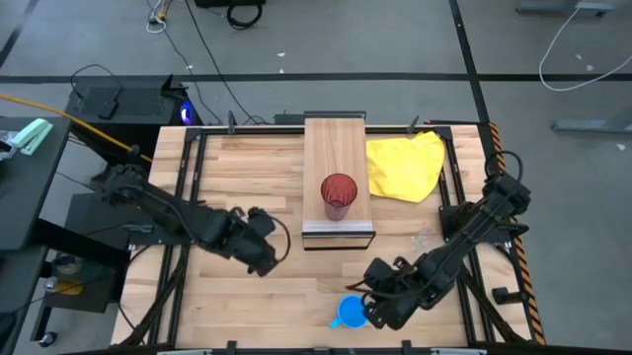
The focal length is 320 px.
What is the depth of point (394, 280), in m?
0.702
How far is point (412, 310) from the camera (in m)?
0.611
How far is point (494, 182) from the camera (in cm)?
65.0
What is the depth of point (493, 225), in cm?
60.2
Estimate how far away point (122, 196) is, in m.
0.638
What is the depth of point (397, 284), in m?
0.687
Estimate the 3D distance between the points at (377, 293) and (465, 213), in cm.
35.4
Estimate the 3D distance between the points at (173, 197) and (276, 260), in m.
0.270
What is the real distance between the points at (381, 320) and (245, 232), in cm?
36.1
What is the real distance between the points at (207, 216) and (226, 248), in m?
0.074
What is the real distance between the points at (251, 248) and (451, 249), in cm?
38.8
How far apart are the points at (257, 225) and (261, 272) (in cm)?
10.9
